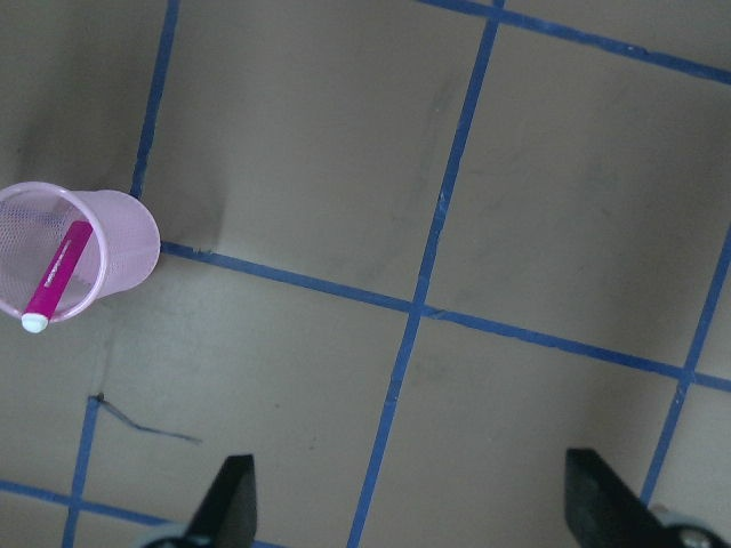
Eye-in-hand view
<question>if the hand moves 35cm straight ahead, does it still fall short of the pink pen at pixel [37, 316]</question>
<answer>no</answer>
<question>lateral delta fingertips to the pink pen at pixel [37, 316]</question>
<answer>left by 21.7cm</answer>
